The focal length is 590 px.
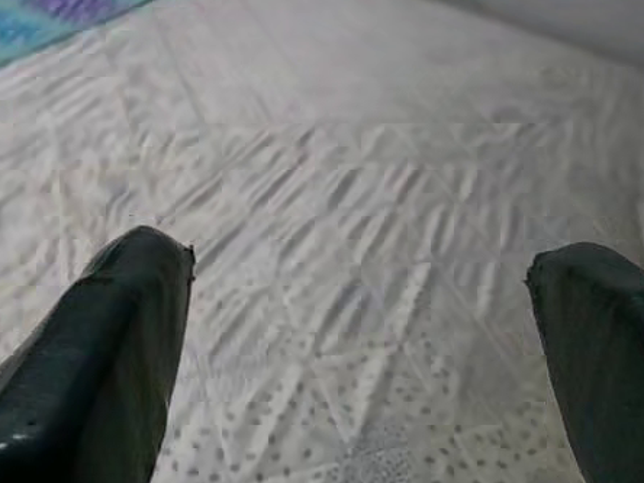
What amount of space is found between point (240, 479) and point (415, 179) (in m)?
0.457

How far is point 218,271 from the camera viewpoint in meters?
0.589

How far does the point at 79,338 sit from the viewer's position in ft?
0.209

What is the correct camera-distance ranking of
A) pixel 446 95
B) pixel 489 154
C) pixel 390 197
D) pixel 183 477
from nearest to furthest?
pixel 183 477
pixel 390 197
pixel 489 154
pixel 446 95

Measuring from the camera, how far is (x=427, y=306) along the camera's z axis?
2.003 ft

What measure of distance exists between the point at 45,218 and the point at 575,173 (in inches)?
27.76

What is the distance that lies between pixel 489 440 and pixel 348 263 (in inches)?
8.83

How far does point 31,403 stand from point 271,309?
51.3 cm

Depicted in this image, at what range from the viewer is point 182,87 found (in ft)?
2.734

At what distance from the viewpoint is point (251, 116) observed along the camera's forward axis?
80.8cm

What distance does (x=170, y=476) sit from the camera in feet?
1.425

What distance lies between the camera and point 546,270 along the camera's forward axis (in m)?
0.100

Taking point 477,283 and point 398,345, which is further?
point 477,283

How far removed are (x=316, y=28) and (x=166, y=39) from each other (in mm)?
278

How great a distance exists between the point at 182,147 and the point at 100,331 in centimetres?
69.3

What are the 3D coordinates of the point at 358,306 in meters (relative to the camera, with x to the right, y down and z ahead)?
(0.037, 0.066, 0.592)

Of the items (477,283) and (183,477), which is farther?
(477,283)

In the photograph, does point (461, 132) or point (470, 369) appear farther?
point (461, 132)

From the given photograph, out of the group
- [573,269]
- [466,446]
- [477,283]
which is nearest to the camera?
[573,269]

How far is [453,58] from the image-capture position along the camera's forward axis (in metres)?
1.070

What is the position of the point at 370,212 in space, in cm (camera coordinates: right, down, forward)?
(5.7, -3.4, 70.4)

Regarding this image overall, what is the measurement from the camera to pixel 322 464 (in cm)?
46.3

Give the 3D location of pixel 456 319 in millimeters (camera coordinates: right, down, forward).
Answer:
(136, 80, 605)
